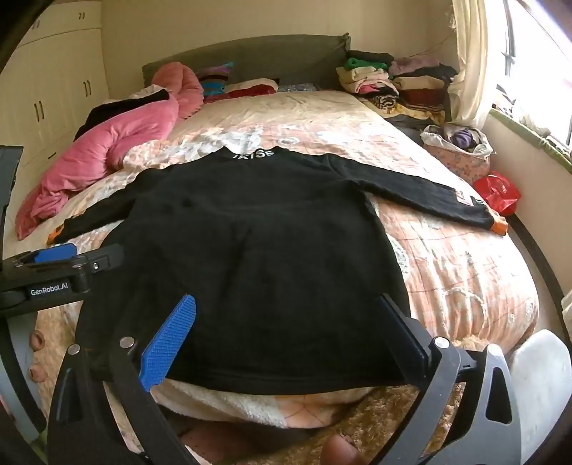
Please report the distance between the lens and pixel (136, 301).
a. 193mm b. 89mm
a
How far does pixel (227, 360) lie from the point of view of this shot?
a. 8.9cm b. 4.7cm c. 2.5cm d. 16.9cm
d
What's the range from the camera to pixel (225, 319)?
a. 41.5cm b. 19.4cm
b
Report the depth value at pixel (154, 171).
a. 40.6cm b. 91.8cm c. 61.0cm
a
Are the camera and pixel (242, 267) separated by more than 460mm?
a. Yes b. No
b
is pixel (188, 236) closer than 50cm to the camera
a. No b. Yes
b
